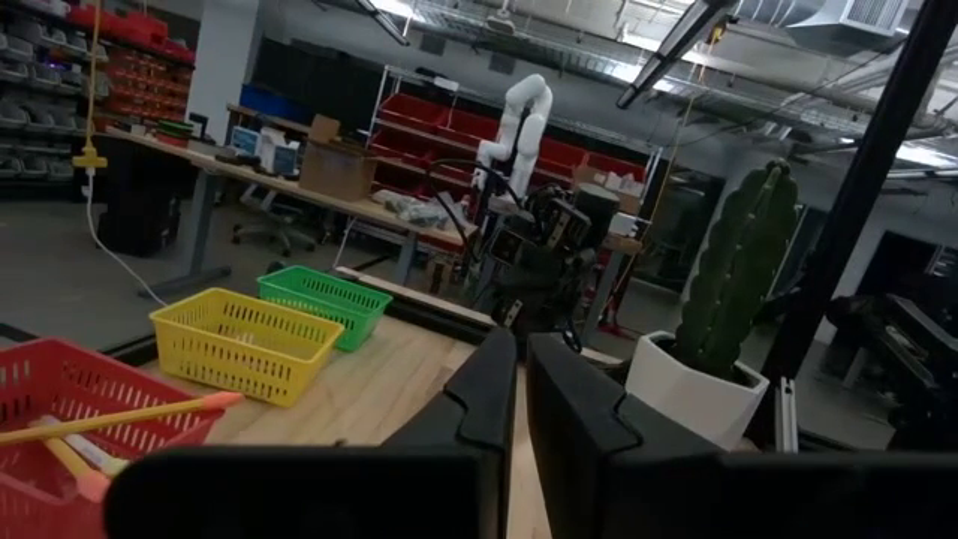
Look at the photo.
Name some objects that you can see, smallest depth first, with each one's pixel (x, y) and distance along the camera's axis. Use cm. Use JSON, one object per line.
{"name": "yellow stick", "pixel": [92, 484], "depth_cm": 23.2}
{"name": "red plastic basket", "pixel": [39, 499], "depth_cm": 23.6}
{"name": "yellow stick", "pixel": [219, 400], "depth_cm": 32.5}
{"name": "yellow plastic basket", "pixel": [262, 351], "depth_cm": 43.1}
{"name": "green cactus", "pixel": [747, 244], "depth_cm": 45.5}
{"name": "white plant pot", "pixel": [719, 410], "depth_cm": 48.9}
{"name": "green plastic basket", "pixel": [358, 307], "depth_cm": 69.3}
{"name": "cardboard box", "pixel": [342, 171], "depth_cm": 240.7}
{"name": "cardboard box", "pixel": [324, 129], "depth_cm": 241.1}
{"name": "wooden workbench", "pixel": [193, 273], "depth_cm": 292.6}
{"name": "red storage bin", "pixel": [136, 27], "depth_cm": 381.1}
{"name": "office chair", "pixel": [277, 220], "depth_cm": 426.3}
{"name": "red storage bin", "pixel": [407, 148], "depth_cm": 459.9}
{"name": "red storage bin", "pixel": [403, 110], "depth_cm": 460.3}
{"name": "red storage bin", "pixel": [457, 126], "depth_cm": 461.4}

